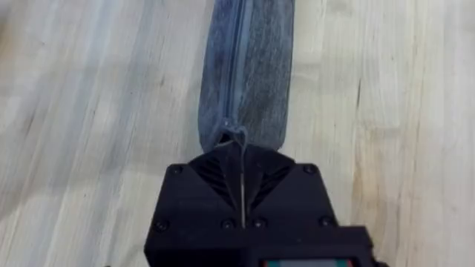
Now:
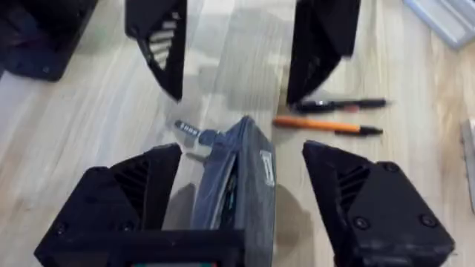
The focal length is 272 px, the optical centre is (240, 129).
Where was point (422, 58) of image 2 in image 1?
out of view
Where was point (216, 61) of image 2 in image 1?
out of view
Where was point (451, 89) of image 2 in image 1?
out of view
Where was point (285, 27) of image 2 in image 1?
out of view
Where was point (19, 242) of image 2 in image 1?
[39, 73]
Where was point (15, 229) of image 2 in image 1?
[34, 62]
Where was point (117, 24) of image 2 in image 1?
out of view
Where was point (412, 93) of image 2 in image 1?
out of view
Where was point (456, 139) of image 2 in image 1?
out of view
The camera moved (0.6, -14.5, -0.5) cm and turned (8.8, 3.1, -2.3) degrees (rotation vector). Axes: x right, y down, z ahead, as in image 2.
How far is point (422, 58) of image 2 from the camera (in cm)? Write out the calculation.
Same point in image 1: out of view, so can't triangulate
Depth ≈ 41.6 cm
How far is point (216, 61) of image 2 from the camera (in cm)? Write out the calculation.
Same point in image 1: out of view, so can't triangulate
Depth ≈ 38.4 cm
